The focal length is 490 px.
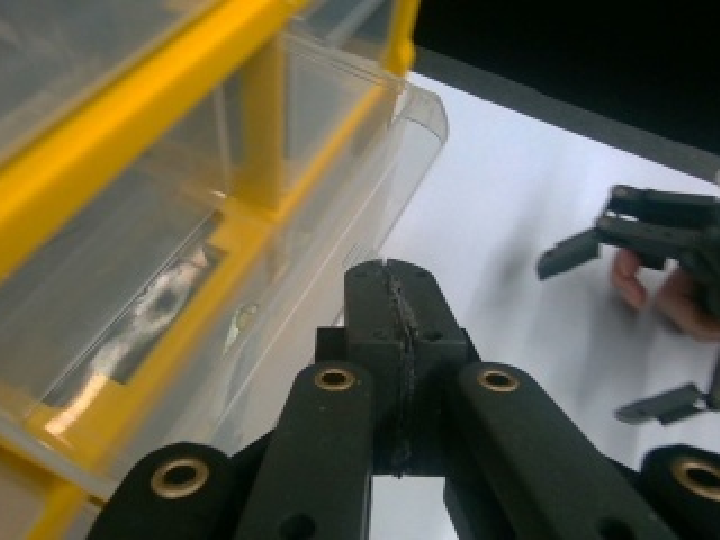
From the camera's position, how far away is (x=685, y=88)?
1353 millimetres

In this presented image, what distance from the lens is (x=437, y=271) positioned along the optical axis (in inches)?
13.81

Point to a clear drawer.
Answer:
[361, 169]

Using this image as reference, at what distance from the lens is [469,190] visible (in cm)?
39.9

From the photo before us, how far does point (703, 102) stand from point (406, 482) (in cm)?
153.1

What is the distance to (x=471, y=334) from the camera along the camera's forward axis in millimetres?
327

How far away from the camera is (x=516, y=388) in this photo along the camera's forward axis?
0.072 metres

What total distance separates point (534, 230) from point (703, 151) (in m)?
1.395

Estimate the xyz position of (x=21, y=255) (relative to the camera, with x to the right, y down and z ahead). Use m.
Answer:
(-0.058, -0.003, 0.081)

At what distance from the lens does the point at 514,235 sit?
38.1 cm

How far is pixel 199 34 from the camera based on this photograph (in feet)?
0.352

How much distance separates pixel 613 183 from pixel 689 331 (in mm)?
158

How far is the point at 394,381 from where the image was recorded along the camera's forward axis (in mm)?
84

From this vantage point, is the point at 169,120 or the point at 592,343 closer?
the point at 169,120

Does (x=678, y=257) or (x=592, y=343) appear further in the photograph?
(x=592, y=343)

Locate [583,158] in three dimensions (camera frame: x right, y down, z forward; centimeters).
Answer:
(20.0, -10.0, 44.2)

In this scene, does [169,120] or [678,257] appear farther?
[678,257]

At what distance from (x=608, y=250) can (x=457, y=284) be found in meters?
0.133
